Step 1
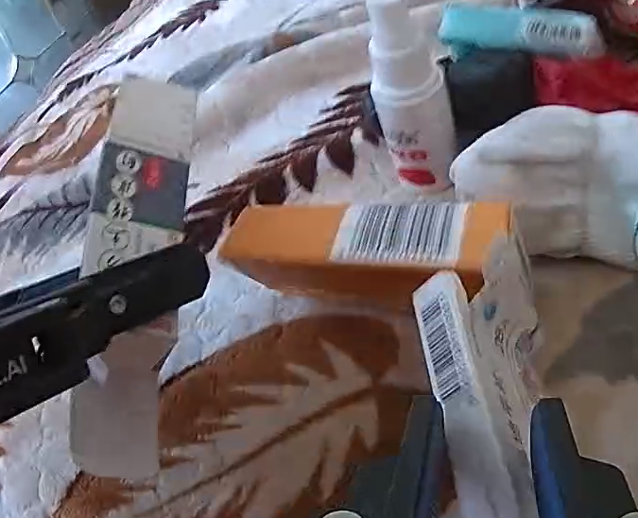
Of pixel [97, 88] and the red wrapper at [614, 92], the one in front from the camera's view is the red wrapper at [614, 92].
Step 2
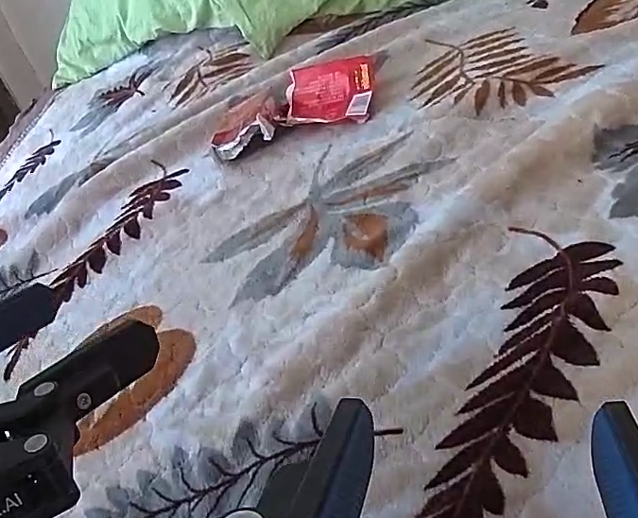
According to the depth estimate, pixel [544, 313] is 0.261 m from the camera.
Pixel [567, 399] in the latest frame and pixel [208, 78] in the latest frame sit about 0.557 m from each other.
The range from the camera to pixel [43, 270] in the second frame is 0.502 m.
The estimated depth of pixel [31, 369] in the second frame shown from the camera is 0.400 m.
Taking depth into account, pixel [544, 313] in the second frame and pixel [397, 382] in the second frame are 0.078 m apart.
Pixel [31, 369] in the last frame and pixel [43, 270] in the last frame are 0.128 m apart.
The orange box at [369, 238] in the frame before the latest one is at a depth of 0.183 m.
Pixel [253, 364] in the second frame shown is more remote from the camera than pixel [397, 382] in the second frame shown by 0.048 m.
